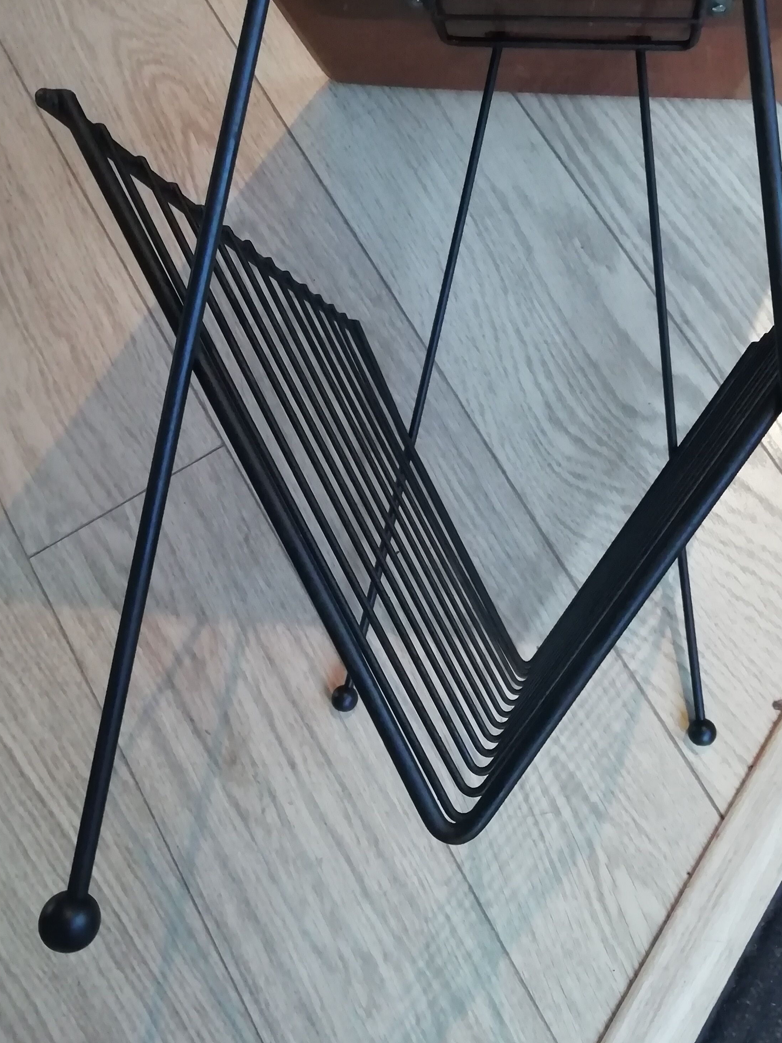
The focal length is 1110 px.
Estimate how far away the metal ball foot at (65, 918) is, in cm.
39.3
